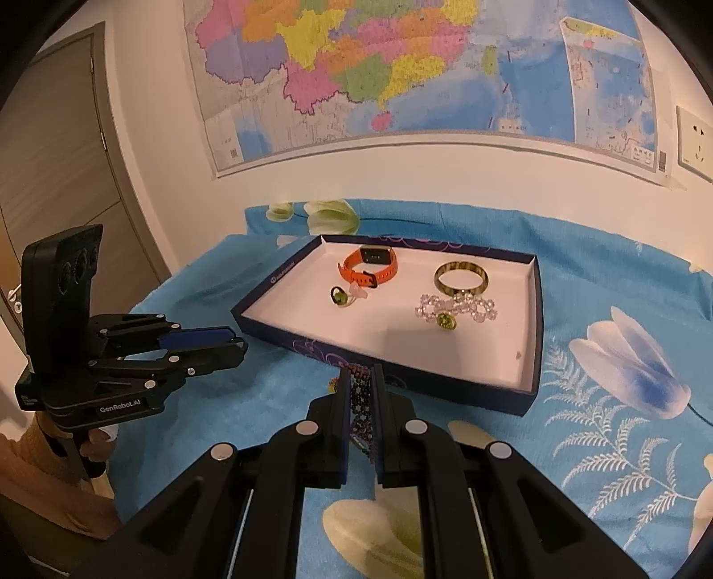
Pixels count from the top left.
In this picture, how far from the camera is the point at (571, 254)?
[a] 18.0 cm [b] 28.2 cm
b

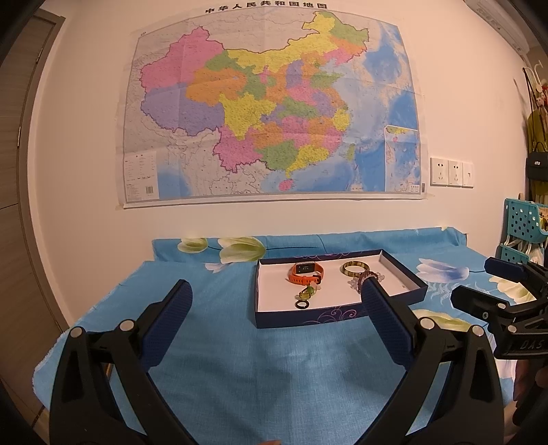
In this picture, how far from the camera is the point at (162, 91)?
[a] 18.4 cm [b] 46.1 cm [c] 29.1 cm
b

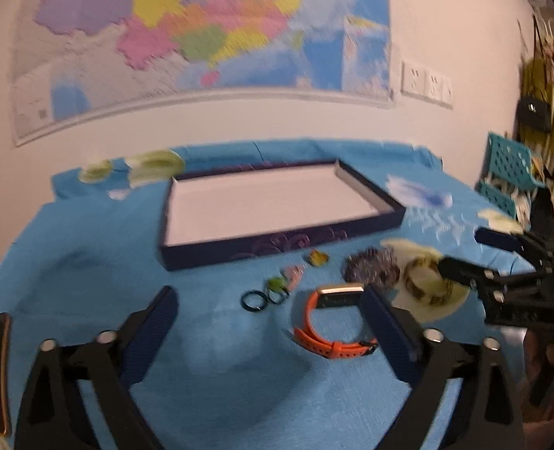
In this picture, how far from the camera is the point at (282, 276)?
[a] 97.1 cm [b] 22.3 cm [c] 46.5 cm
b

